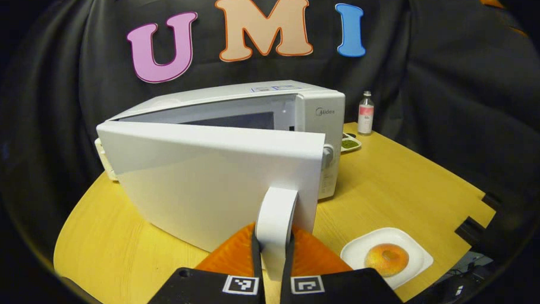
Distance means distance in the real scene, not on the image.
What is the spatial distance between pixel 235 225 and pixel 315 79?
67.1cm

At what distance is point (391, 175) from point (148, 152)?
521 mm

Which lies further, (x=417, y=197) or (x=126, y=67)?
(x=126, y=67)

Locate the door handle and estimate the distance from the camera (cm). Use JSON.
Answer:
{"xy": [276, 222], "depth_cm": 10.7}

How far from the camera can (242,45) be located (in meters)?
0.565

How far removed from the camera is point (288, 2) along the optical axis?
1.603 feet

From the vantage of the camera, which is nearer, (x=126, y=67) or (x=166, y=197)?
(x=166, y=197)

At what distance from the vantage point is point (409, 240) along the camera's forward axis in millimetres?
237

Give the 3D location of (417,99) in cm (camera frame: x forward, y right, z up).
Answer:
(71.9, 75.3, 29.2)

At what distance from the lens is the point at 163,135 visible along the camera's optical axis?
134 mm

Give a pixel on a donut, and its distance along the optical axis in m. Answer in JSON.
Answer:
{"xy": [386, 258], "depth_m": 0.218}

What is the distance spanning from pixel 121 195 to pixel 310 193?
0.535 metres

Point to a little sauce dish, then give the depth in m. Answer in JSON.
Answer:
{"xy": [351, 143], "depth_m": 0.584}

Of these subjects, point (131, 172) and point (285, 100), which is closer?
point (131, 172)

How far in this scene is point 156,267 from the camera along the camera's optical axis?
222 mm

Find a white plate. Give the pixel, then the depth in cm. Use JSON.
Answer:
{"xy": [413, 249], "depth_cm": 21.7}

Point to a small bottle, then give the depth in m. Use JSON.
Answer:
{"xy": [366, 112], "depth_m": 0.610}

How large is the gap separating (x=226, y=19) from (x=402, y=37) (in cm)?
78.6

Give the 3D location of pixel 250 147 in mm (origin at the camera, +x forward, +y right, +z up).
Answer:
(114, -12, 3)

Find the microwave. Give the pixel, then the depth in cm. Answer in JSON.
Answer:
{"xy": [305, 121], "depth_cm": 27.7}

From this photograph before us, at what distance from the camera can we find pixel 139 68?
0.538 metres

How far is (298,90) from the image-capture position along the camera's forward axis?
29.1 centimetres

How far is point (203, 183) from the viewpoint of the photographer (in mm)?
147
